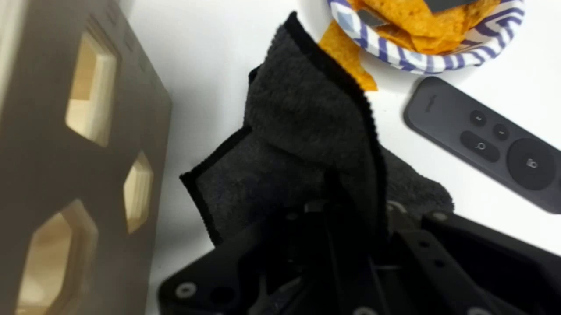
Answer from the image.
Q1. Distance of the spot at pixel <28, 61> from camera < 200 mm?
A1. yep

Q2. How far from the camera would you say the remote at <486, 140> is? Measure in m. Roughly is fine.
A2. 0.24 m

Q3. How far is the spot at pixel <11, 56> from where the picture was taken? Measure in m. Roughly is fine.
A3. 0.08 m

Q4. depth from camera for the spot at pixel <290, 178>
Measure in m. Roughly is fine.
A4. 0.14 m

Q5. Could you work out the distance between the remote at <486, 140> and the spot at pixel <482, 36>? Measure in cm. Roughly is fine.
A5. 7 cm

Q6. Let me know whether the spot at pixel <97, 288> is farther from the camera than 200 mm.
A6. nope

